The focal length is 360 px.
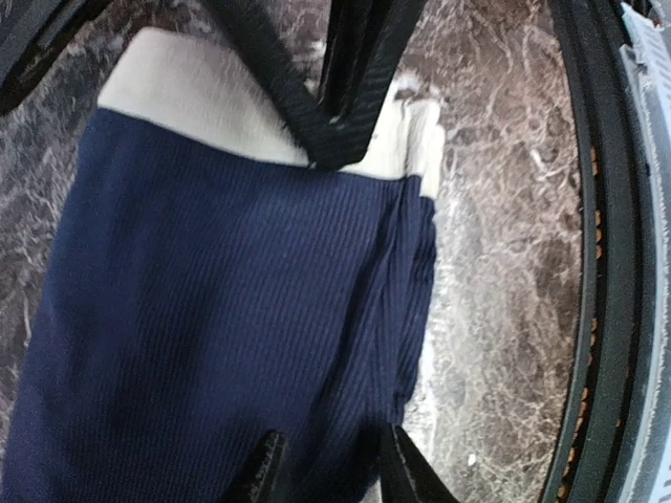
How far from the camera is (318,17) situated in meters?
0.151

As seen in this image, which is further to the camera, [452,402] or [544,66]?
[544,66]

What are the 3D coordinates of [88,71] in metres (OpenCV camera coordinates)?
(-0.125, -0.095, 0.143)

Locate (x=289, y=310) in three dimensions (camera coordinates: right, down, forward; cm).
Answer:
(-1.2, 1.8, 11.2)

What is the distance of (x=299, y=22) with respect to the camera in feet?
0.493

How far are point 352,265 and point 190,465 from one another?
0.295 ft

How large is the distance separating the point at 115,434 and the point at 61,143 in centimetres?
13.4

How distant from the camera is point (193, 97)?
123mm

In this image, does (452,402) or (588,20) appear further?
(588,20)

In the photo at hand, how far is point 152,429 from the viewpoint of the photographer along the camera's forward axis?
10.4 cm

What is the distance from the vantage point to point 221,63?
0.124 m

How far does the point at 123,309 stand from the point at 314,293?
0.223 ft

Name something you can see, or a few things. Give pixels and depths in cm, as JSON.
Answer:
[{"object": "cream waistband", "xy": [190, 94], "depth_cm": 12.3}]

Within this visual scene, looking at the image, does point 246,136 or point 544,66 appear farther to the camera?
point 544,66

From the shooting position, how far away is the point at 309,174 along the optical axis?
0.121 metres

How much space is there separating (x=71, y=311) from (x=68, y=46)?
15.6 cm

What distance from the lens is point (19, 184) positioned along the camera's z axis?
0.131m

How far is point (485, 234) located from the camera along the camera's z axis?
0.441 feet
